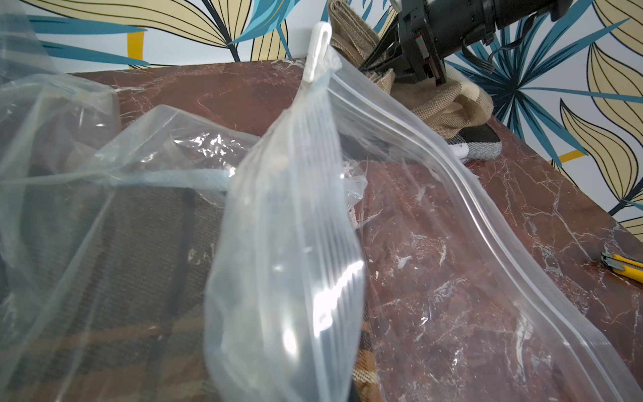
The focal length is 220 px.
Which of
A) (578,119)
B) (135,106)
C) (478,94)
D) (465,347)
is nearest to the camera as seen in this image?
(465,347)

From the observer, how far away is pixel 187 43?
0.36m

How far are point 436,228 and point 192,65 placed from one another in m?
0.46

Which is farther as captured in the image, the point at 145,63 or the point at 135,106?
the point at 145,63

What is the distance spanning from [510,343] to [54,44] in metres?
0.64

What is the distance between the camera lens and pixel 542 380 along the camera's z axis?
0.23 meters

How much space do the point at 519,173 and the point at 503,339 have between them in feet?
1.04

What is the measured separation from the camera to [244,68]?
1.276 feet

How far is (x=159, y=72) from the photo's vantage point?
33.3 cm

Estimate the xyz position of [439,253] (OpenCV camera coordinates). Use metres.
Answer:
(0.149, 0.063, 0.284)

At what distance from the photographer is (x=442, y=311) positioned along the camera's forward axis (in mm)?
245

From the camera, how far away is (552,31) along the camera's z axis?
453 mm

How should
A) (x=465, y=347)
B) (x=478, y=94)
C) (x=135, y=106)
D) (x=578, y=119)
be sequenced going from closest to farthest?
(x=465, y=347) < (x=135, y=106) < (x=478, y=94) < (x=578, y=119)

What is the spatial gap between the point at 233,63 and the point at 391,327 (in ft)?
1.44

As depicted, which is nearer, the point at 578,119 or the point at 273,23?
the point at 273,23

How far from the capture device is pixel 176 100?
31.1cm

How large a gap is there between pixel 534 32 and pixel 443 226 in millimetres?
492

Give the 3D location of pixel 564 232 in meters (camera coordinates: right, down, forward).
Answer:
(0.400, 0.050, 0.368)

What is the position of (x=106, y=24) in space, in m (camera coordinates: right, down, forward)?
(-0.284, -0.219, 0.298)

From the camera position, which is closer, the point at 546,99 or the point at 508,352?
the point at 508,352

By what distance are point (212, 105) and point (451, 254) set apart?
378 millimetres

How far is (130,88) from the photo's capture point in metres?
0.30

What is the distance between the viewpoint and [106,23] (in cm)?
29.7
